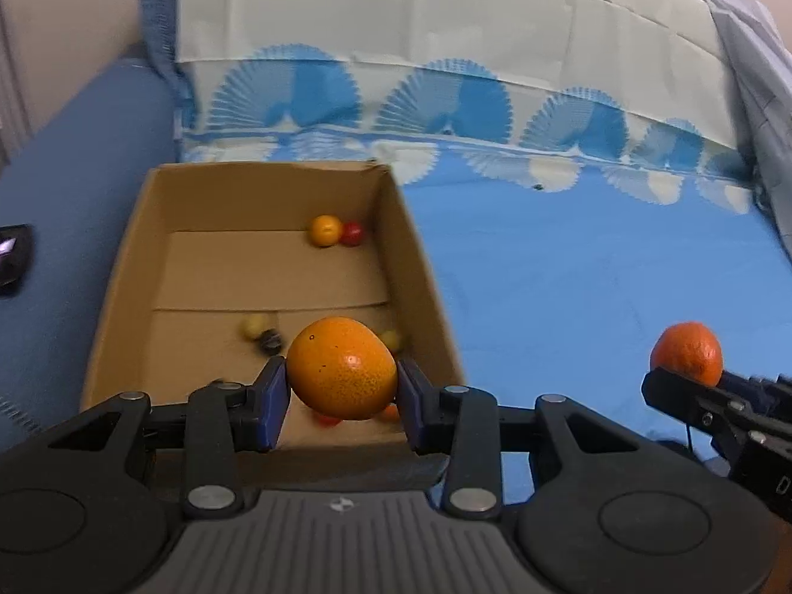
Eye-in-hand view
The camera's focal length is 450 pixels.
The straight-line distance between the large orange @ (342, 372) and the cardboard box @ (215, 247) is 17 inches.
